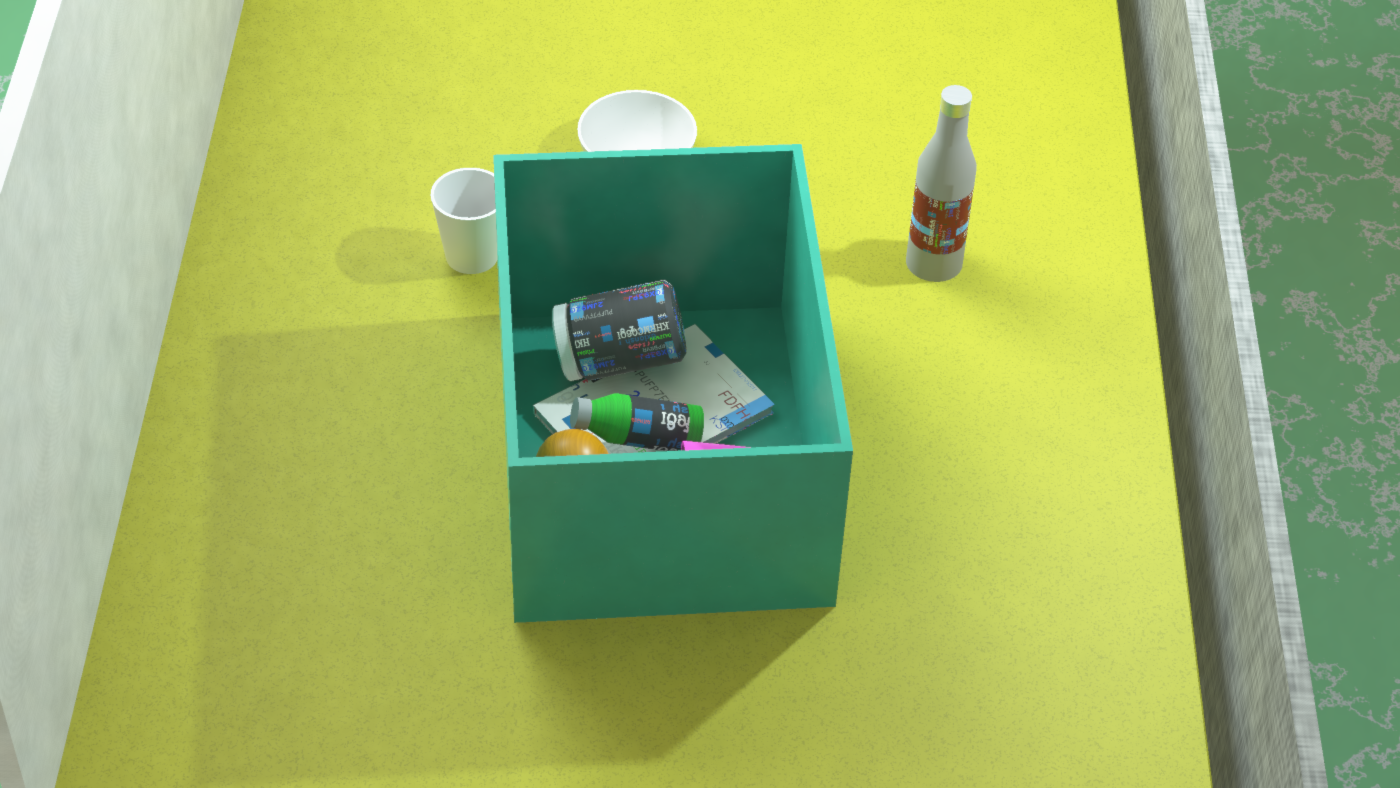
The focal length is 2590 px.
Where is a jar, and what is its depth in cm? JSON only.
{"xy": [619, 331], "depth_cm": 252.7}
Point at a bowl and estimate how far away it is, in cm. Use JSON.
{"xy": [636, 123], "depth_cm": 284.7}
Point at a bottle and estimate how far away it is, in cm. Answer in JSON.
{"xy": [943, 193], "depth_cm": 262.5}
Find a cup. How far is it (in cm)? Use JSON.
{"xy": [467, 218], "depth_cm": 263.2}
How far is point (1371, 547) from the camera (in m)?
3.420
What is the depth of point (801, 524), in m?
2.327
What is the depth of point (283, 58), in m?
2.929
